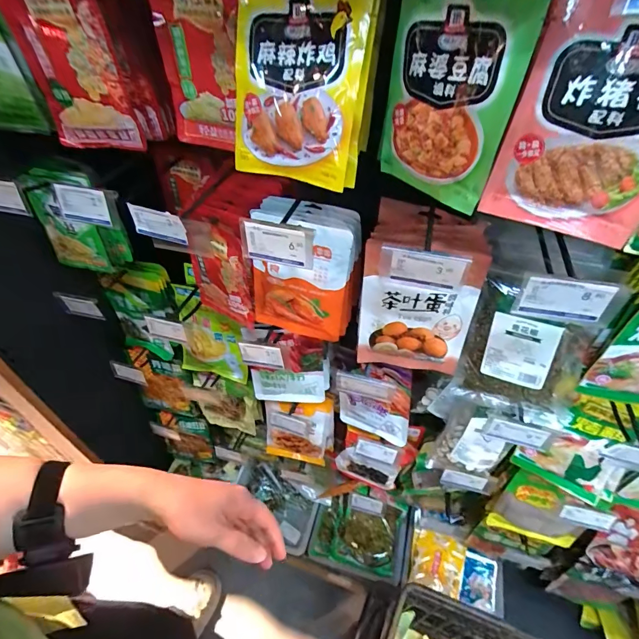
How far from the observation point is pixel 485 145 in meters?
0.302

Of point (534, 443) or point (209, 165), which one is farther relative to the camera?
point (209, 165)

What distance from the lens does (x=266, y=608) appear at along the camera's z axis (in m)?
1.133

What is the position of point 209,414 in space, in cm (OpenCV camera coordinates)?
(-26.1, 22.5, 88.1)

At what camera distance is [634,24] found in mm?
245

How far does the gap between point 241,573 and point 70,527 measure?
1.042 meters

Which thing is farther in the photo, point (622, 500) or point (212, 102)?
point (622, 500)

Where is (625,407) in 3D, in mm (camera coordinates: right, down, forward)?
(426, 122, 516)

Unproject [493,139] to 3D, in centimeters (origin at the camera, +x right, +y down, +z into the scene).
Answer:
(14.0, -14.5, 29.8)

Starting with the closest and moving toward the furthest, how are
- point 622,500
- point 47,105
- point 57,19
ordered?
1. point 57,19
2. point 47,105
3. point 622,500

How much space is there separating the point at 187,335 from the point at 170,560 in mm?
1040

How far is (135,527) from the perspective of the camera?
1.278m

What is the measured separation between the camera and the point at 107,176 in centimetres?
57.5

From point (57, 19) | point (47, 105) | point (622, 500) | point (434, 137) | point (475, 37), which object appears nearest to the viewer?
point (475, 37)

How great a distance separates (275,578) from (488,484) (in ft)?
2.938

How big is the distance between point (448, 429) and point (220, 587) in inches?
39.58

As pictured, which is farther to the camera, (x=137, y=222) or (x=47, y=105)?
(x=47, y=105)

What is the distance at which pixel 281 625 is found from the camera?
110.7 cm

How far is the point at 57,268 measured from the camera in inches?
26.13

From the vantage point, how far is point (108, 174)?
57.1cm

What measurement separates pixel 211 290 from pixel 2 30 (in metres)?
0.364

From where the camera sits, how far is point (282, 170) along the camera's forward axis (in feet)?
1.239

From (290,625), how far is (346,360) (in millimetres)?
982
